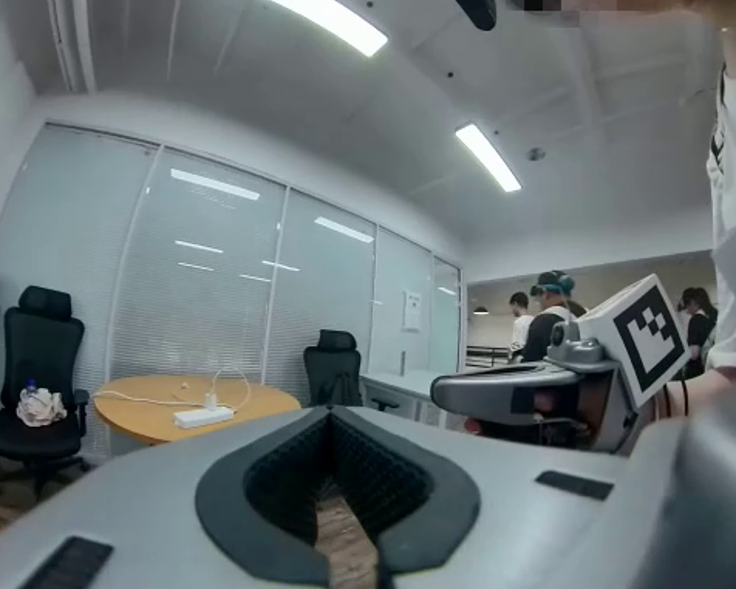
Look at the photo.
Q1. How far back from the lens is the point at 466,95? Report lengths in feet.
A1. Roughly 6.7 feet.

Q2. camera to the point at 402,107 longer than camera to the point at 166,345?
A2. yes

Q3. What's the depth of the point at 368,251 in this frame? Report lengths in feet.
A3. Around 8.1 feet.

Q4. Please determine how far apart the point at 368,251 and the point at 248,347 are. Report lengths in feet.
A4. That's roughly 5.0 feet.

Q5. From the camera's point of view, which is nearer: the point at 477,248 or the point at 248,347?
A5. The point at 248,347 is closer.

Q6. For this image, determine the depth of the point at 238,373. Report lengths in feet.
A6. Maybe 4.8 feet.

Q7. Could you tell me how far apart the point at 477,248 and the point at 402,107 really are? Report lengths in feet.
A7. Approximately 8.8 feet.

